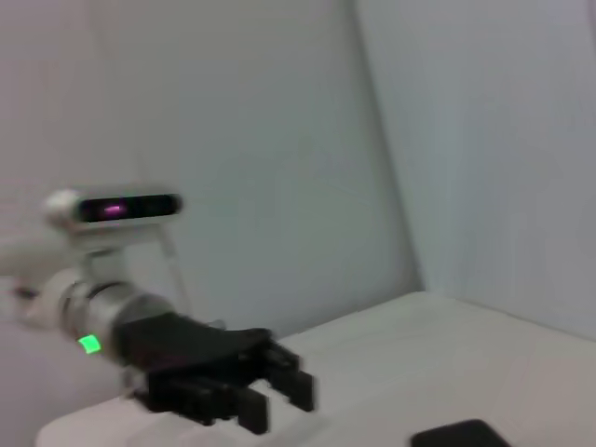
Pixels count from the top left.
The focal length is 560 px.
Is the spot at <242, 326> in excess of 1.4 m from the lens? Yes or no? no
How far is it from the spot at <478, 297> over to the spot at <165, 293>? Tell me briefly. ~0.427 m
Compute the norm of the vector from the spot at <78, 391> to the spot at <277, 304>. Tell me briefly. roughly 0.288 m
What distance separates the spot at <313, 58> from the camera? Answer in a sentence. The camera is 0.808 m from the spot at <313, 58>.
